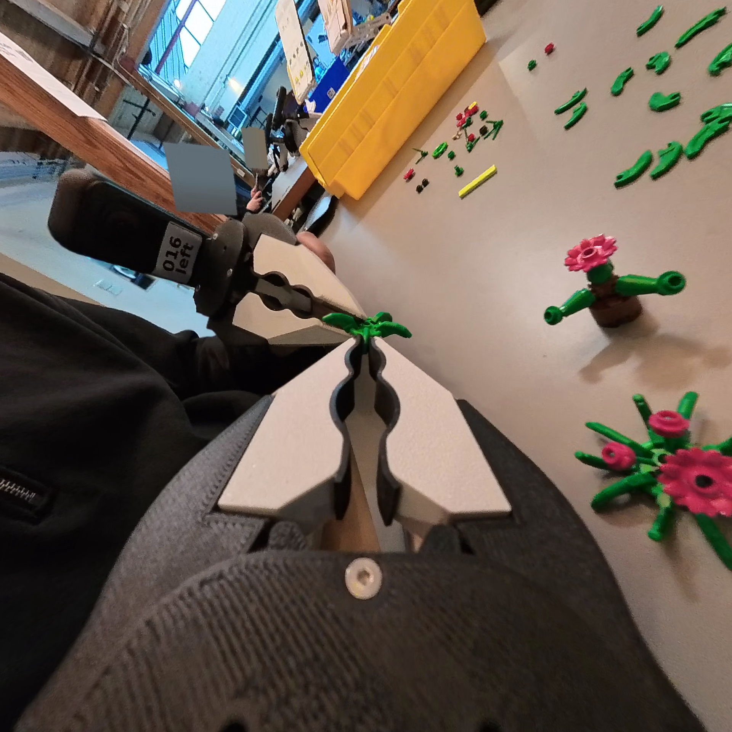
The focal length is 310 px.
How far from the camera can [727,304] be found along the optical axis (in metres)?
0.103

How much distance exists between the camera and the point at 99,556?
17.1 centimetres

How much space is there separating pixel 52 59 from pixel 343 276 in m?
6.233

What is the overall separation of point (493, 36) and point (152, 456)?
632 mm

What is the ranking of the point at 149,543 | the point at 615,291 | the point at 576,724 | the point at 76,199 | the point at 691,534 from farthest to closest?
the point at 76,199, the point at 615,291, the point at 691,534, the point at 149,543, the point at 576,724

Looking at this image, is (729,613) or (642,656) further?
(729,613)

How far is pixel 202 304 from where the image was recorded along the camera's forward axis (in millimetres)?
228

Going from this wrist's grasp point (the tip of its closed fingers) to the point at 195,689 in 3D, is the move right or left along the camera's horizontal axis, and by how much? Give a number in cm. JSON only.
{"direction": "left", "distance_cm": 2.2}

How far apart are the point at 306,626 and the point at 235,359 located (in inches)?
14.12

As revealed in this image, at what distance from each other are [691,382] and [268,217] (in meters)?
0.224

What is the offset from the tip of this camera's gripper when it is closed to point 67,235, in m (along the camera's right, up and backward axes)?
(-0.157, 0.054, -0.009)

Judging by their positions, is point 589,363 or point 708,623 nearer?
point 708,623

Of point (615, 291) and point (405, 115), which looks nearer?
point (615, 291)

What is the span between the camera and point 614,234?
145mm

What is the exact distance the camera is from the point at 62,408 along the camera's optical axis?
0.205 meters

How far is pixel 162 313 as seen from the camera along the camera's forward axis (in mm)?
4131

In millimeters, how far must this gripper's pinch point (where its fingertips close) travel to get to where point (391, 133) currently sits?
443

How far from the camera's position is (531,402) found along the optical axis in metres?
0.135

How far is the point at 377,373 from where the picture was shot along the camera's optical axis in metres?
0.128

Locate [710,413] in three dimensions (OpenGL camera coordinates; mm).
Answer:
(105, -15, -93)

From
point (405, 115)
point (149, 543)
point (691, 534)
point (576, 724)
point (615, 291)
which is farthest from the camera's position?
point (405, 115)

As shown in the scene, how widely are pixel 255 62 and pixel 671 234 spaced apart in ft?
22.846

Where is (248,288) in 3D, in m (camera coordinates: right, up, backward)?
(-0.084, 0.056, -0.220)

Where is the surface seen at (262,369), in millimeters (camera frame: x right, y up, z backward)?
(-121, -4, -356)

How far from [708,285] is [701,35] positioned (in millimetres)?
170

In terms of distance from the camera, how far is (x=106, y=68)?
4.309 m

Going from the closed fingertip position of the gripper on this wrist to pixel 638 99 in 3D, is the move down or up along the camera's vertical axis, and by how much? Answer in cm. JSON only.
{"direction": "up", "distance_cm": 13.7}
